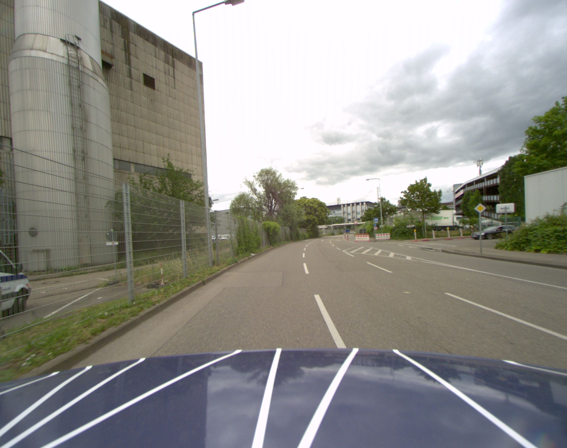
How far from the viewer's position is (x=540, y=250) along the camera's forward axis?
487 inches

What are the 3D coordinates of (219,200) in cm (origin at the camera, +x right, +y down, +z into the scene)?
(-1056, -380, 3730)

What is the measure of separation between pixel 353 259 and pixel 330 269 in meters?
3.89

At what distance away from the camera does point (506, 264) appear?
33.7 ft

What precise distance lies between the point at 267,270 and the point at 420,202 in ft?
105

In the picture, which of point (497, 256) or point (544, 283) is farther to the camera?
point (497, 256)

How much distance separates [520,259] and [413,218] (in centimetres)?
2410

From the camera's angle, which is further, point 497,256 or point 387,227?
point 387,227

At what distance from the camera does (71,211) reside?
16970 millimetres

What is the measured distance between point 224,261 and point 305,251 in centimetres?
969

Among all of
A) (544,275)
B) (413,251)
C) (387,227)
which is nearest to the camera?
(544,275)

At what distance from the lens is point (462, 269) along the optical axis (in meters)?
9.33

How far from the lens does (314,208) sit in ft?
204

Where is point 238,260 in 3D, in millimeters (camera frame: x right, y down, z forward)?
(-2431, 1991, 12151)

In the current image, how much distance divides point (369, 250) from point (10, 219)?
29.0 m

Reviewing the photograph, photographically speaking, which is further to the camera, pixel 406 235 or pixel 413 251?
pixel 406 235

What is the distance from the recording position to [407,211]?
123 feet

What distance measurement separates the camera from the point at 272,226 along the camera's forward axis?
24.6 meters

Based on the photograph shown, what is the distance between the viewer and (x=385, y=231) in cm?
4076

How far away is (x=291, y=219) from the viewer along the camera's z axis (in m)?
42.6

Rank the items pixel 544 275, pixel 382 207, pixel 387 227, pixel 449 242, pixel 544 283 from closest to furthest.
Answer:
pixel 544 283, pixel 544 275, pixel 449 242, pixel 387 227, pixel 382 207

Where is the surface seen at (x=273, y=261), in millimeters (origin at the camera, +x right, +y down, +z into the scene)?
(-622, 2234, 13226)

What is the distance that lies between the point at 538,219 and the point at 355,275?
1315 centimetres
